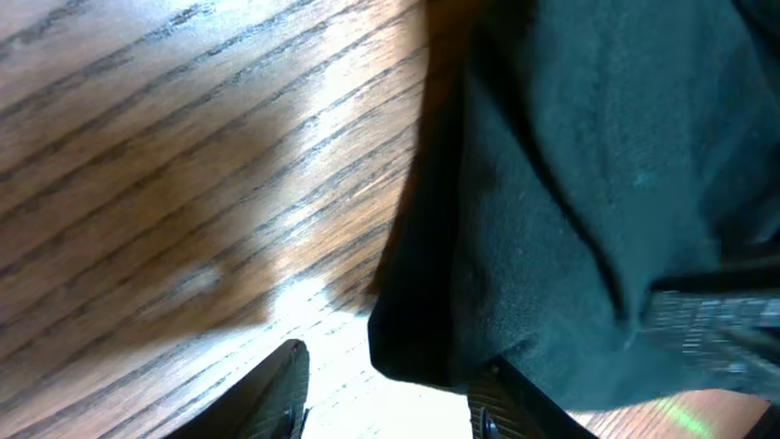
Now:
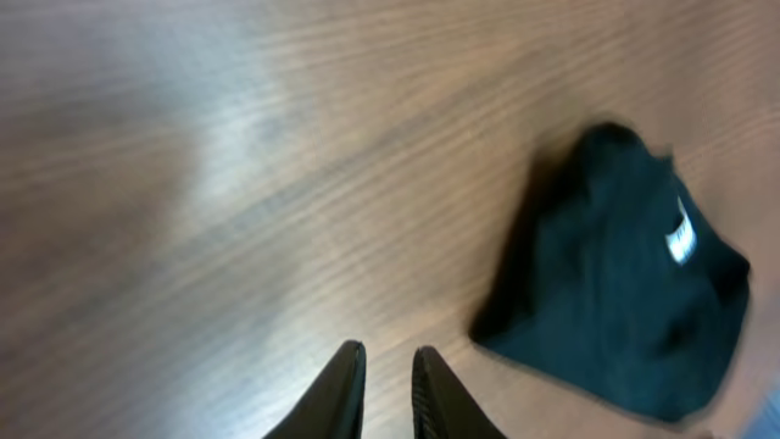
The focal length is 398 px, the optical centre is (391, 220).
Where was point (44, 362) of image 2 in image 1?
out of view
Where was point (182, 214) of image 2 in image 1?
out of view
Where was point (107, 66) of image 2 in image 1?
out of view
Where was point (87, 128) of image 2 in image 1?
out of view
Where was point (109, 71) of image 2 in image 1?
out of view
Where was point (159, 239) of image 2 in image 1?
out of view
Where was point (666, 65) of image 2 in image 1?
out of view
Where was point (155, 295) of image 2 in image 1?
out of view
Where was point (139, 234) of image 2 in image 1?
out of view
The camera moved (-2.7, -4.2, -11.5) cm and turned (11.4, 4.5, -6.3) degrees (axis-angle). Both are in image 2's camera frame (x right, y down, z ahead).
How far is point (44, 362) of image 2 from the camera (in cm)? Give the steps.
Same point in image 1: out of view, so can't triangulate
Estimated depth ≈ 14.2 cm
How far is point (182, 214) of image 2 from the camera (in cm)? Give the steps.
Same point in image 1: out of view, so can't triangulate
Estimated depth ≈ 15.7 cm
